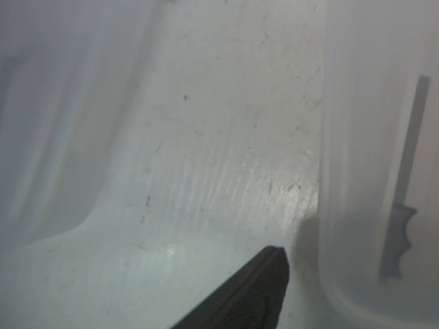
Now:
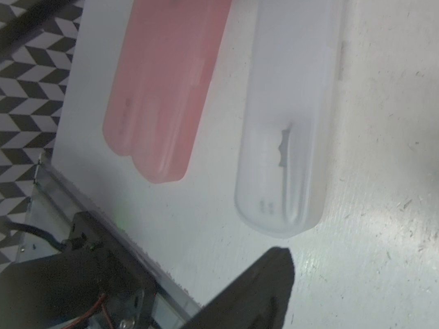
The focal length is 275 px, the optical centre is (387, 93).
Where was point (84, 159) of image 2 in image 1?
out of view
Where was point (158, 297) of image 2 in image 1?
out of view
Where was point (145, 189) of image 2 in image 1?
out of view
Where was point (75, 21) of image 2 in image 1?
out of view
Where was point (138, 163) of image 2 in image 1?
out of view
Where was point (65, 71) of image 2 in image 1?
out of view
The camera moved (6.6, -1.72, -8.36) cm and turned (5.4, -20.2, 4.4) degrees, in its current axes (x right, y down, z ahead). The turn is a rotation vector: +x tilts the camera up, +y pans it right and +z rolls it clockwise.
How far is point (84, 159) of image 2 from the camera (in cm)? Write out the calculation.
In image 1: out of view, so can't triangulate
Depth ≈ 35.3 cm
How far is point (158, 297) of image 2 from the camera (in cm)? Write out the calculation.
In image 1: out of view, so can't triangulate
Depth ≈ 25.2 cm
